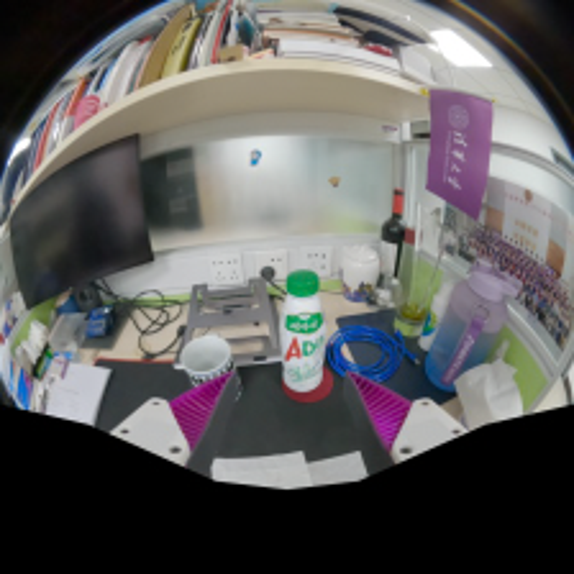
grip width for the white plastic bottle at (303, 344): 5 cm
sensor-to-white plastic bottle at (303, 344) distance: 27 cm
